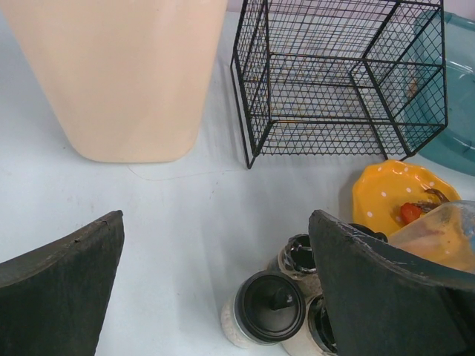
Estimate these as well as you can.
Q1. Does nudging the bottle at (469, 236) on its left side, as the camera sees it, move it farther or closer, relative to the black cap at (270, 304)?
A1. Farther.

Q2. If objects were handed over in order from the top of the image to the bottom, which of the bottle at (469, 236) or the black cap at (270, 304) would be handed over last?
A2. The black cap.

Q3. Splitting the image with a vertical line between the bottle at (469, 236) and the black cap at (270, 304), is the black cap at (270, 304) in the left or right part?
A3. Left.

